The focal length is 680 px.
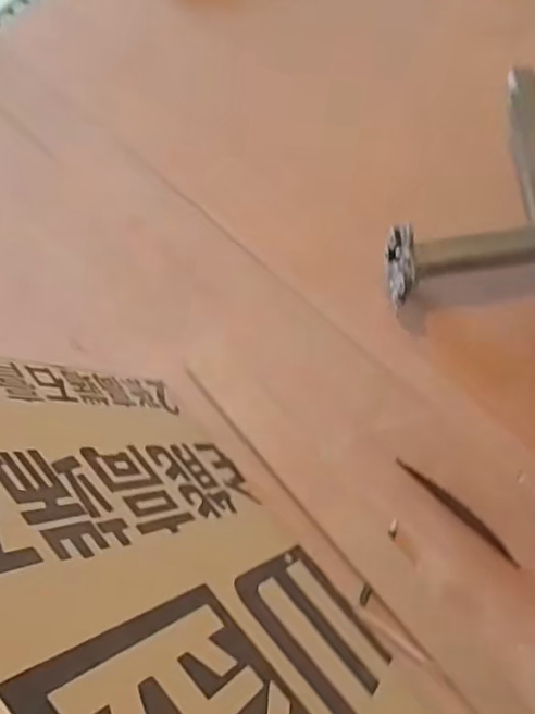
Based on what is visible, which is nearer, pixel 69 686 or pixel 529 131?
pixel 69 686

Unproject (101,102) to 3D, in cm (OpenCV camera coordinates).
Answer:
(-19.8, -29.6, 87.7)

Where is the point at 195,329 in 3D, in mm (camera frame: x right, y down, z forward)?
(-78, -27, 756)

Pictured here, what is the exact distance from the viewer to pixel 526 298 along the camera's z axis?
0.725m

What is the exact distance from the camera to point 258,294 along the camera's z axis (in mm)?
770

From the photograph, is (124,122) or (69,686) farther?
(124,122)

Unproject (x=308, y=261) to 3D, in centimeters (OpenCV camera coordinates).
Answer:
(4.5, -10.1, 78.4)

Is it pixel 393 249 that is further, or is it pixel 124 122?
pixel 124 122

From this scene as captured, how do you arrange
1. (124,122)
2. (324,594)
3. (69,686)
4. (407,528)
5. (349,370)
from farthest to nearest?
1. (124,122)
2. (349,370)
3. (407,528)
4. (324,594)
5. (69,686)

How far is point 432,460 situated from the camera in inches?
27.75

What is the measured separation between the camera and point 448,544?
659mm

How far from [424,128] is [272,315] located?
0.866 feet

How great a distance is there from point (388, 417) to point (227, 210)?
29.7 cm

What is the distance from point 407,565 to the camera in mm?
651

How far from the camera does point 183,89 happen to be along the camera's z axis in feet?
2.869

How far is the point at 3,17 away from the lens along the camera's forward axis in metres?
0.938

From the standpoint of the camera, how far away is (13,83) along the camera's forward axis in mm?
893

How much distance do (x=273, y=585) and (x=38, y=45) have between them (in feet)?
2.401

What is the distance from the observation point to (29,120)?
87.0 centimetres

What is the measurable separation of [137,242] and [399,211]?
29.5 centimetres

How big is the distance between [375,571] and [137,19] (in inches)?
28.21

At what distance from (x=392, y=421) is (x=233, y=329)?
0.198 m

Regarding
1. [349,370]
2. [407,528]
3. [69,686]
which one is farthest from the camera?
[349,370]
